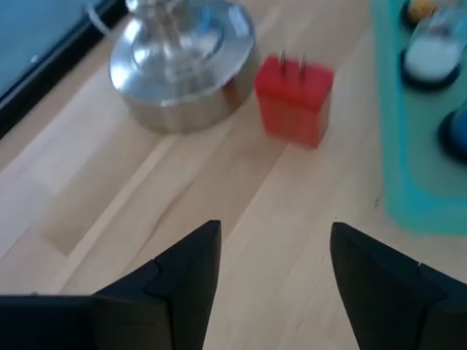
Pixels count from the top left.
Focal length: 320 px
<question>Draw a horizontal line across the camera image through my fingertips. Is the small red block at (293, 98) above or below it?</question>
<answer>above</answer>
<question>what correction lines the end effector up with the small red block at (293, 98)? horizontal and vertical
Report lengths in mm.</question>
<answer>right 19 mm, up 36 mm</answer>
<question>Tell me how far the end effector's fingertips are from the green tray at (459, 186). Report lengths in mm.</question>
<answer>162 mm</answer>
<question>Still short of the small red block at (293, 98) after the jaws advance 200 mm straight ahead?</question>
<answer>no</answer>
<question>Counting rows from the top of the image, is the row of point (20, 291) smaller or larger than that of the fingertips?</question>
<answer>larger</answer>
